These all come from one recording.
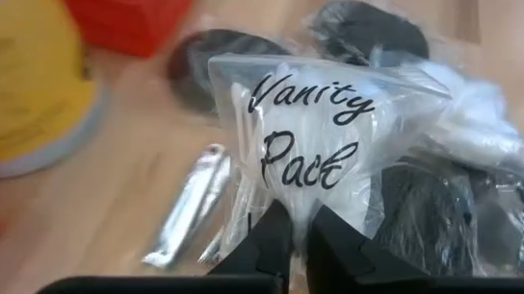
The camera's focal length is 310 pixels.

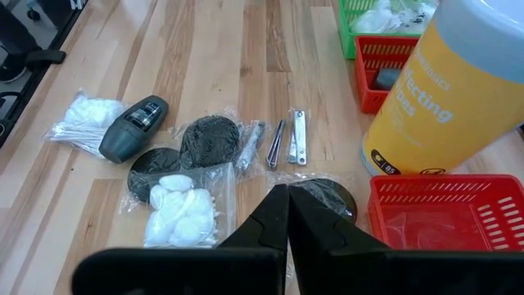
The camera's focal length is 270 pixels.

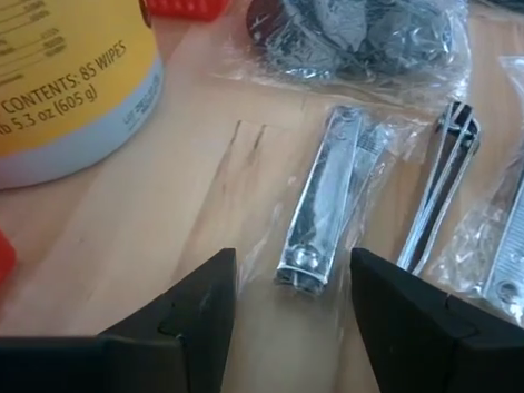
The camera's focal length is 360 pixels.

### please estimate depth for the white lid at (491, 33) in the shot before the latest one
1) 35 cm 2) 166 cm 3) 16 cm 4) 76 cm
3

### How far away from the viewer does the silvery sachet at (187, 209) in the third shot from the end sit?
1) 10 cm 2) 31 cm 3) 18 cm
3

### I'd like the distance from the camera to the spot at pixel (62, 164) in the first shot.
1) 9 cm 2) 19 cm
2

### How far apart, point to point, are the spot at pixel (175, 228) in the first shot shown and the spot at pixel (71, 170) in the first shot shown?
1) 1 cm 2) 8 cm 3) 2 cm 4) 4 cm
2

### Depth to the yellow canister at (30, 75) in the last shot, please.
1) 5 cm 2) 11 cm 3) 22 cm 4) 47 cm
2

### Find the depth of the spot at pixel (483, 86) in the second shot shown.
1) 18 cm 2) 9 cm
1

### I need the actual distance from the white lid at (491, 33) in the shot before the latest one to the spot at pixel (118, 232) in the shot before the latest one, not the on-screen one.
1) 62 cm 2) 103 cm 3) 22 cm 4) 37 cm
4

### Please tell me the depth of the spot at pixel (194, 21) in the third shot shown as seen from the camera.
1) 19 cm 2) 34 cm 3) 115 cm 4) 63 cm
1

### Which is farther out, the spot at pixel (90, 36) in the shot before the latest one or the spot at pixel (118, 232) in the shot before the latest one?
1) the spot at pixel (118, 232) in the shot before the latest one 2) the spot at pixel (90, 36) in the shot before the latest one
2

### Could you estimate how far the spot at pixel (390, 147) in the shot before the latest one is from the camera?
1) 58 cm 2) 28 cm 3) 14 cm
2

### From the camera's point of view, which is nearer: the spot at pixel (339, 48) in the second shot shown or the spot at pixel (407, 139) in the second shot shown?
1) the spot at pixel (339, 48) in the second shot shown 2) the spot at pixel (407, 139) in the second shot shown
2

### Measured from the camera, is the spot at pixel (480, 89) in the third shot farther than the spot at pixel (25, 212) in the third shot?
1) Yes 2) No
1

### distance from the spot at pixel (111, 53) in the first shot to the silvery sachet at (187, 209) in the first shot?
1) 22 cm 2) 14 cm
2

